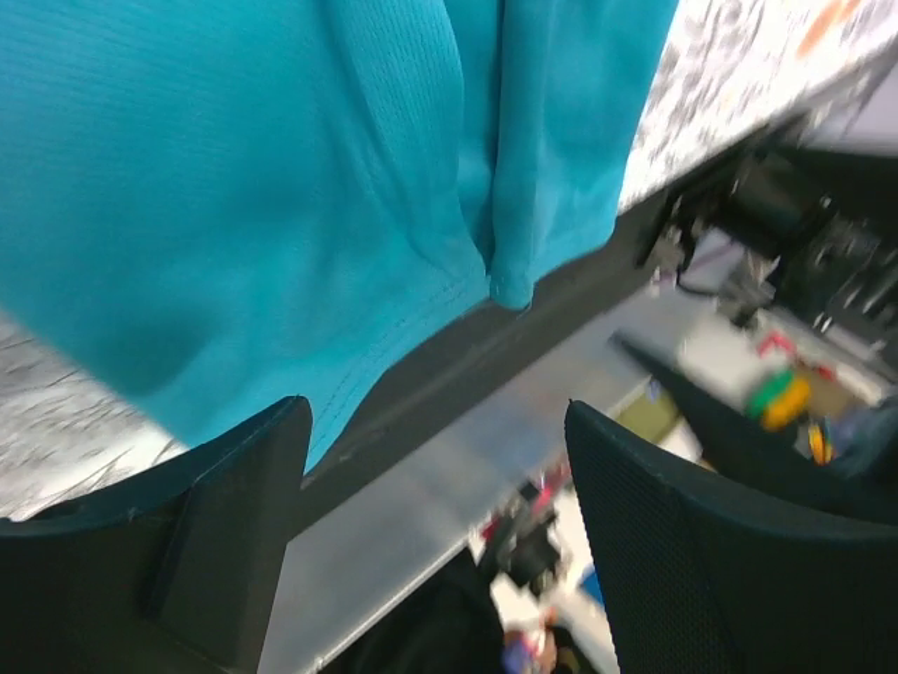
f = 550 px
Q: From the tips of the fingers, how far forward along the approach axis is the teal cloth near (x=260, y=193)? (in inches)
A: 1.4
Q: Sideways distance, fingertips to the teal cloth near (x=260, y=193)? (in inches) Count right as positive.
A: -1.7
